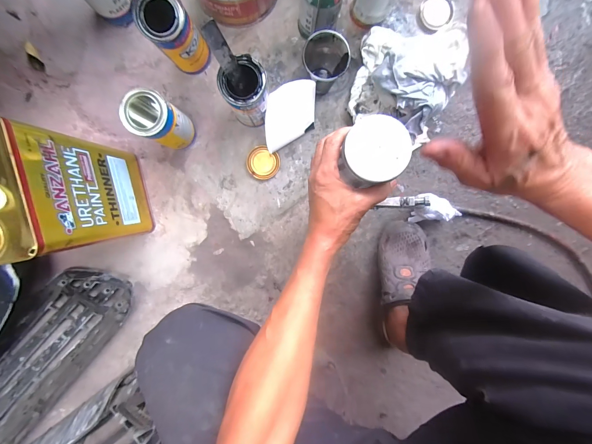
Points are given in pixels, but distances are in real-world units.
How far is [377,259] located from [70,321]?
0.644m

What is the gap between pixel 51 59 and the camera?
1.683 ft

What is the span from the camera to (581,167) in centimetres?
21.7

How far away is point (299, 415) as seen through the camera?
291mm

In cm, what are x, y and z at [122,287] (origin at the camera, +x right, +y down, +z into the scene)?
(-33.7, 12.7, 51.7)

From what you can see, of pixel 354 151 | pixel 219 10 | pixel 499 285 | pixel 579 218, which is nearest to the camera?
pixel 579 218

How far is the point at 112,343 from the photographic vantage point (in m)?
0.556

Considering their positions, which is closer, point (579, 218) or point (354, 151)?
point (579, 218)

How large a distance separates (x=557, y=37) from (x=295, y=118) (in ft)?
1.777

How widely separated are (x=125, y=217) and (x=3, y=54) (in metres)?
0.396

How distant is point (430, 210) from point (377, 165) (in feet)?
0.824

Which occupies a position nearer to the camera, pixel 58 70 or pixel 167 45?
pixel 167 45

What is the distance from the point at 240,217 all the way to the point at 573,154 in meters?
0.477

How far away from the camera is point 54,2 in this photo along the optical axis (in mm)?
523

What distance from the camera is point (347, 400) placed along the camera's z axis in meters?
0.565

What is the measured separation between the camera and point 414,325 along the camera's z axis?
43.2cm

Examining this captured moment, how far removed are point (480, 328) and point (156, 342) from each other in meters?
0.381

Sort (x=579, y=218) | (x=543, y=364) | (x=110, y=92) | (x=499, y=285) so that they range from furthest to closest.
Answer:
1. (x=110, y=92)
2. (x=499, y=285)
3. (x=579, y=218)
4. (x=543, y=364)

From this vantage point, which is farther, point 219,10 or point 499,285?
point 219,10

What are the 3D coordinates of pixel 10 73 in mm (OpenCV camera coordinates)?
(-544, -284, 508)

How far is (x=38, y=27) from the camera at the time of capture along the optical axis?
20.23 inches

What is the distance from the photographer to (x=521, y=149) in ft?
0.612

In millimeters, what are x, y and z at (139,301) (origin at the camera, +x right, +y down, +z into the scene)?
(-328, 166, 557)
